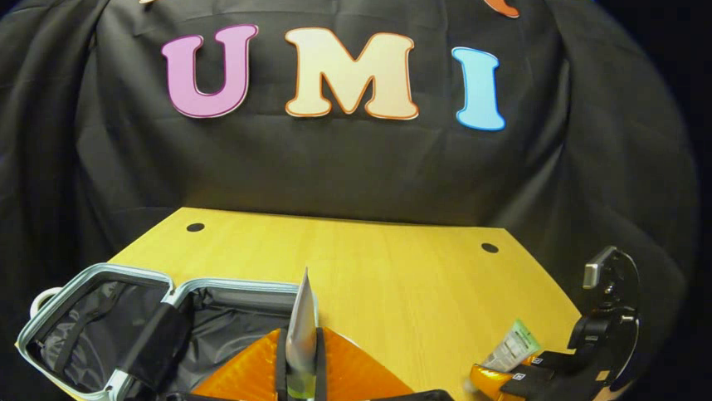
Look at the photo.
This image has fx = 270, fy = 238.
measured distance the surface at [266, 273] to the surface at [158, 213] (centimetres) ... 56.9
the surface at [158, 213] depth estimate (centimetres) ... 74.1
closer to viewer the surface at [516, 302] vs the surface at [391, 77] ... surface at [516, 302]
relative depth the surface at [266, 273] wrt the surface at [490, 323] (centimetres) ... 9.8
